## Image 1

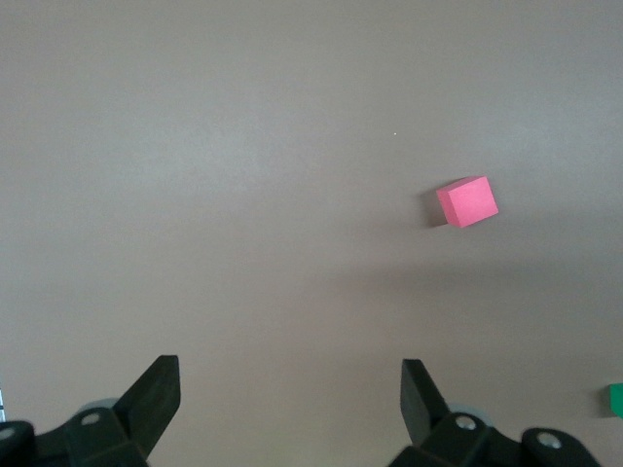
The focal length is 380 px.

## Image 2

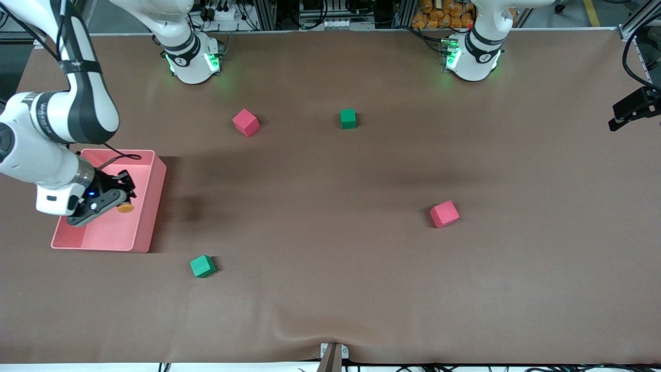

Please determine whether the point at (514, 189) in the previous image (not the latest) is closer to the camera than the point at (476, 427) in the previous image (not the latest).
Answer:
no
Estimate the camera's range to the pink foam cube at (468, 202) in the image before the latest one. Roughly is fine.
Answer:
about 0.56 metres
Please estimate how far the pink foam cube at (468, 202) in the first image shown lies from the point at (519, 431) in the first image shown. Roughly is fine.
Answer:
about 0.44 metres
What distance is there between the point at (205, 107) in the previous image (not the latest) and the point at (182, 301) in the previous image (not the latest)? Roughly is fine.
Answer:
about 0.33 metres
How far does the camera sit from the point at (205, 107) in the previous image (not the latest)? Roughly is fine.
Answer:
about 0.60 metres
